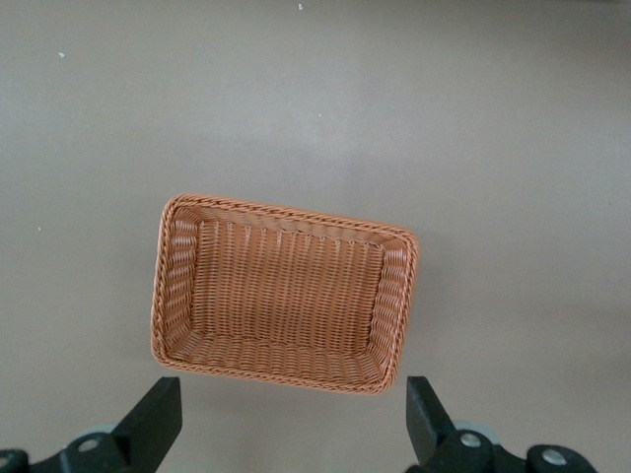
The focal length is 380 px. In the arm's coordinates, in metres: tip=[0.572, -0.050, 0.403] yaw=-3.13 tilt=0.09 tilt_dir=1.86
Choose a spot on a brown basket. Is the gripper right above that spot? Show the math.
Brown basket: pixel (279, 295)
Where the gripper would land: (304, 235)
Offset right in the image ≈ -0.040 m
Offset up in the image ≈ -0.090 m
Image right, in the arm's axes = (cos(yaw), sin(yaw)) = (cos(-3.13), sin(-3.13)) = (-1.000, -0.012)
Image up, in the arm's axes = (-sin(yaw), cos(yaw)) = (0.012, -1.000)
Move = offset right × image right + offset up × image up = -0.040 × (-1.000, -0.012) + (-0.090) × (0.012, -1.000) = (0.039, 0.090) m
New position = tip + move = (0.572, -0.050) + (0.039, 0.090) = (0.611, 0.040) m
Distance to move = √(0.039² + 0.090²) = 0.098 m
Lined up (within 0.02 m)? 0.098 ≥ 0.02, so no
